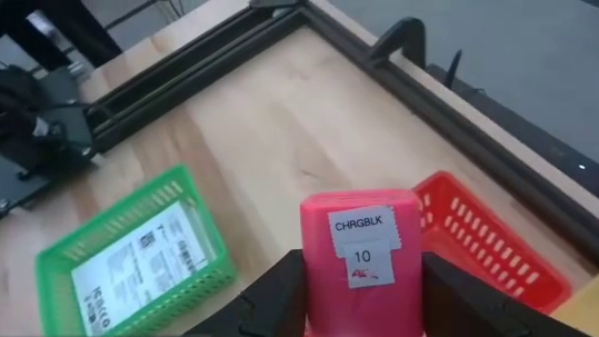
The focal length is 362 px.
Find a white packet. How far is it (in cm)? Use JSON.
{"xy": [135, 258], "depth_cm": 31.2}
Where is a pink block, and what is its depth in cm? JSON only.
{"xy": [362, 267], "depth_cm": 9.0}
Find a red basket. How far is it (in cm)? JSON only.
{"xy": [485, 255], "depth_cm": 26.3}
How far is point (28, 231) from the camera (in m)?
0.407
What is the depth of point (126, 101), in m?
0.457
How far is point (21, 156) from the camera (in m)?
0.395
